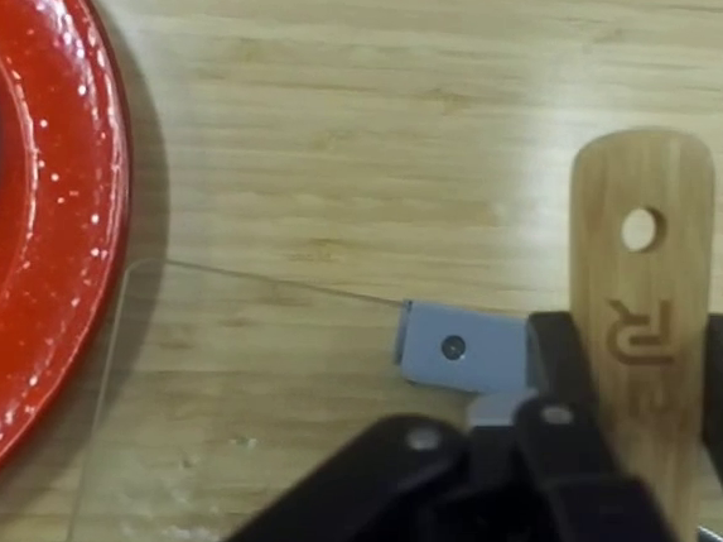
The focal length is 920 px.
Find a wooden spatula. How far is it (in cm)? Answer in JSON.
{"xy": [644, 169], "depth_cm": 15.3}
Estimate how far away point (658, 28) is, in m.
0.346
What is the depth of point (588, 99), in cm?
33.9
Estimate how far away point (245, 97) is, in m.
0.322
